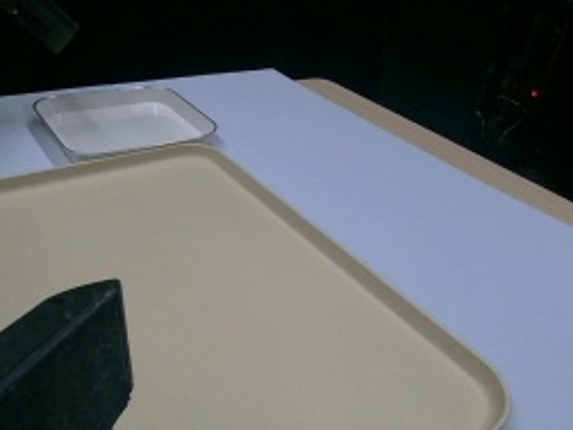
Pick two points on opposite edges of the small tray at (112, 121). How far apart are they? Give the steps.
Real size ≈ 14.7 cm
Opposite edges: (51, 129), (193, 109)
Apparent size = √((193 - 51)² + (129 - 109)²) = 143 px
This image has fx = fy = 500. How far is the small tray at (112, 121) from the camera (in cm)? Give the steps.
Depth = focal length · real size / apparent size = 500 · 14.7 / 143 = 51.4 cm
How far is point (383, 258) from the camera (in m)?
0.390
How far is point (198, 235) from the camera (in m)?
0.381
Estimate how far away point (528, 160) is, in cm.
184.9
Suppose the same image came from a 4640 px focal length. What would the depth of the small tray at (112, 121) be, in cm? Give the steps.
Depth = focal length · real size / apparent size = 4640 · 14.7 / 143 = 477.0 cm
